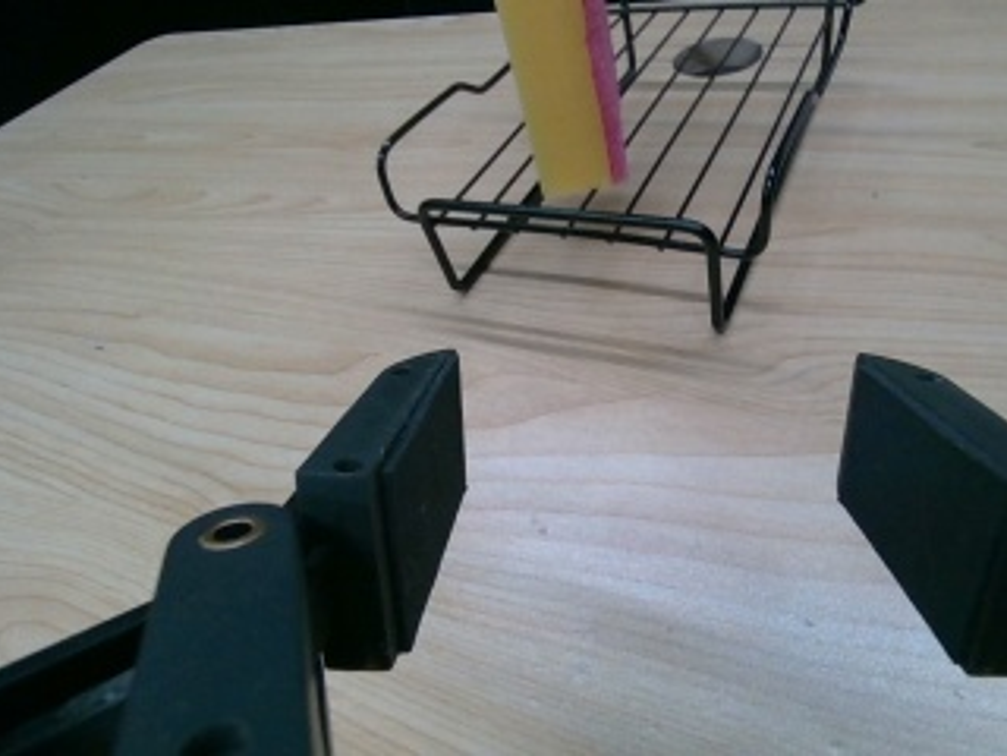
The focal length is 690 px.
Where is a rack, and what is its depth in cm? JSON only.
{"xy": [725, 64], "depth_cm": 37.1}
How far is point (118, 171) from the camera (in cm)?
43.0
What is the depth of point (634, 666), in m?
0.165
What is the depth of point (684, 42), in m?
0.401
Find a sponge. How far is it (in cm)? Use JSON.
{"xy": [558, 39], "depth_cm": 20.4}
